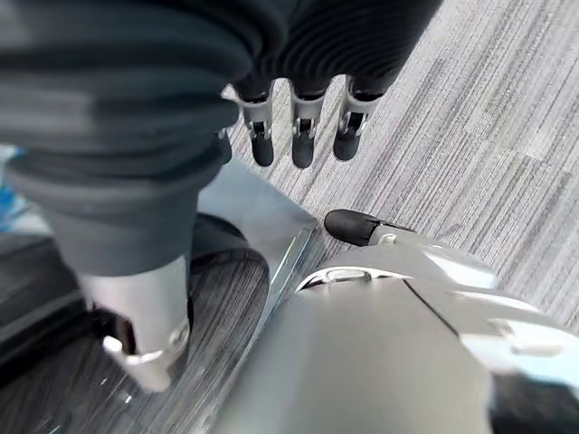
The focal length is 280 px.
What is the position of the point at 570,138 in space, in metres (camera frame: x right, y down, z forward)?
(0.518, -0.161, 0.495)

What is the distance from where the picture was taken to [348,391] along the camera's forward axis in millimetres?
82

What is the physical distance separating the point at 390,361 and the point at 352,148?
115 mm

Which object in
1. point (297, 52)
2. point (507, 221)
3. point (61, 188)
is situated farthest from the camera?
point (507, 221)

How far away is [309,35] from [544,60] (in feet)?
2.341

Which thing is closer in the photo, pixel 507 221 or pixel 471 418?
pixel 471 418

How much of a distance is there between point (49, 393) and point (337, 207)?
537 mm

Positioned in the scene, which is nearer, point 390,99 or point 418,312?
point 418,312

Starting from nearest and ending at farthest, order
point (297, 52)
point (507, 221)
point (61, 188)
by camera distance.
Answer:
point (61, 188) → point (297, 52) → point (507, 221)

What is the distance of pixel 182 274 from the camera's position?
0.067 m

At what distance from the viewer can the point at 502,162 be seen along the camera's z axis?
52.4 centimetres

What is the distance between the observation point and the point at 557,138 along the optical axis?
0.500 meters

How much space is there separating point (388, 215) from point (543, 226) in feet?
0.844

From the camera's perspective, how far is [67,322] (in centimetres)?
10.7

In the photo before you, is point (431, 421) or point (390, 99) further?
point (390, 99)

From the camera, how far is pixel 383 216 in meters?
0.570

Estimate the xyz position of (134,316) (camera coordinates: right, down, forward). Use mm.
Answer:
(-31, 19, 64)

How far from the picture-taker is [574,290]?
1.640 ft

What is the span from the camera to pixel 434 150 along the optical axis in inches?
21.79

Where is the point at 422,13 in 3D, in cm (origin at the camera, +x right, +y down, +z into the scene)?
(3.1, -4.6, 6.1)

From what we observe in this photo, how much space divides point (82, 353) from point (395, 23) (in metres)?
0.158

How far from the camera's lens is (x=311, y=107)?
0.404 feet
